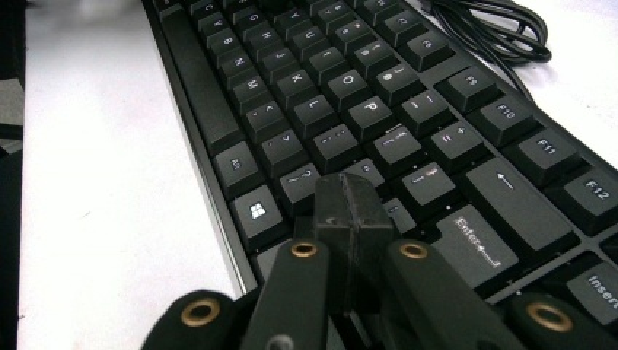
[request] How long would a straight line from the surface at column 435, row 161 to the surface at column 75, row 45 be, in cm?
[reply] 25.2 cm
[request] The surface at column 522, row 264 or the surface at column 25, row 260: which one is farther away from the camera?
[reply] the surface at column 25, row 260
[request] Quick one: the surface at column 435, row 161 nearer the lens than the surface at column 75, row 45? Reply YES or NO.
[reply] YES
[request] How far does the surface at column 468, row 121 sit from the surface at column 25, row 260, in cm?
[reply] 20.1 cm
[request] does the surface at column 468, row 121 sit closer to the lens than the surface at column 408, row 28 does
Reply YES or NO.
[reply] YES
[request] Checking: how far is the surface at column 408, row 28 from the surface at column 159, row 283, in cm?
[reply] 15.6 cm
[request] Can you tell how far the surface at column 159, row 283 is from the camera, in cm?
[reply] 12.7 cm
